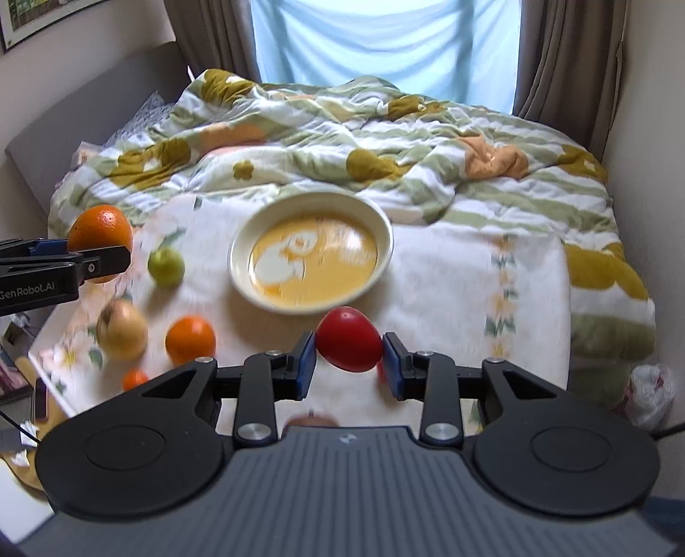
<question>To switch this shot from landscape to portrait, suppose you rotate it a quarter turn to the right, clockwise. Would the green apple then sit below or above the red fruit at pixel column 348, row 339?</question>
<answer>above</answer>
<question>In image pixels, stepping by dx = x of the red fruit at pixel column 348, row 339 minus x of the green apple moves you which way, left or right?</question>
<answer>right</answer>
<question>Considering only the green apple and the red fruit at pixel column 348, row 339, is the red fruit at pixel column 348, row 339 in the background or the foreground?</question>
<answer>the foreground</answer>
